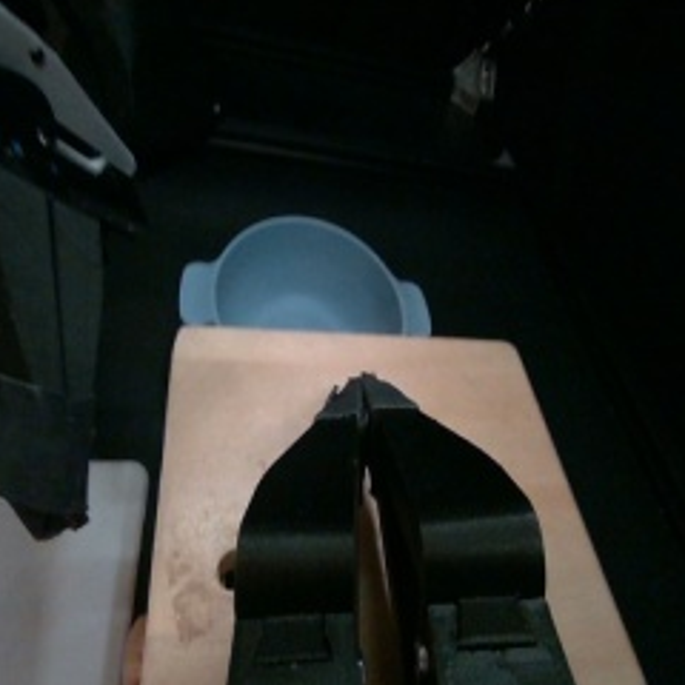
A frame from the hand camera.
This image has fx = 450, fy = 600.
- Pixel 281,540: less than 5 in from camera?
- yes
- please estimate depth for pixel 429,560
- approximately 2.9 in
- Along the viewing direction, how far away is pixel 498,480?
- approximately 3.2 in
